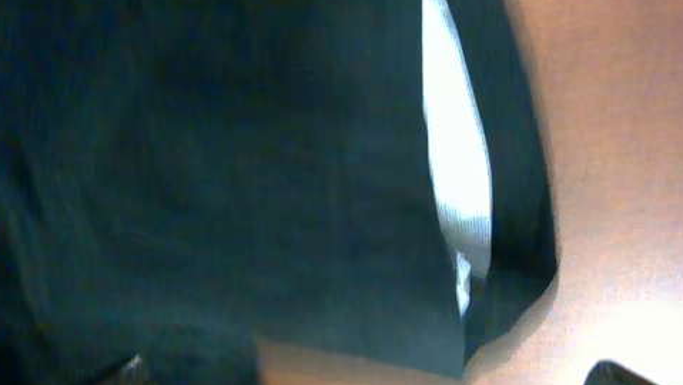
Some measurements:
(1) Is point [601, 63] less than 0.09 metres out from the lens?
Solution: No
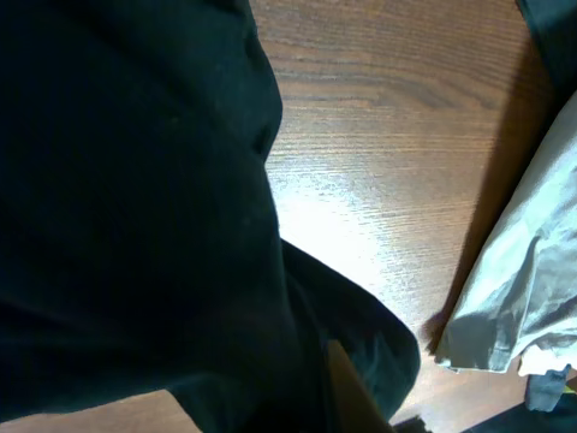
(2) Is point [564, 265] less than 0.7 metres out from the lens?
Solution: Yes
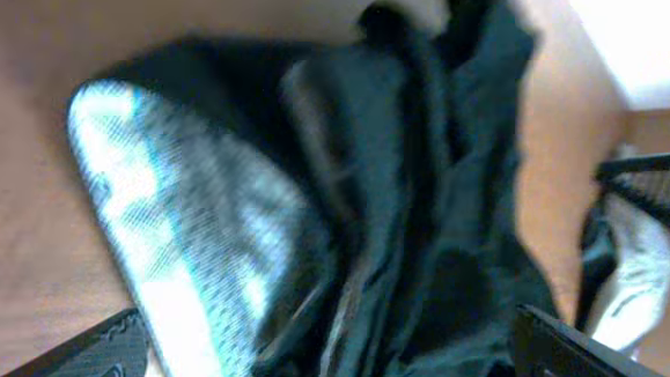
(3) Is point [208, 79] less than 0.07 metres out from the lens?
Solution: No
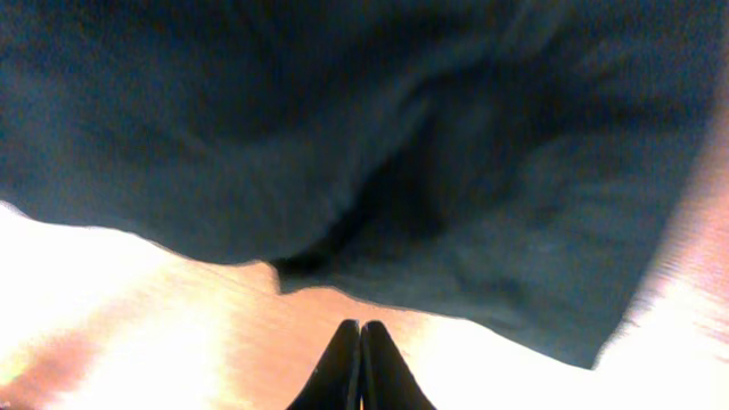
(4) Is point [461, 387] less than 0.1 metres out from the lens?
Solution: No
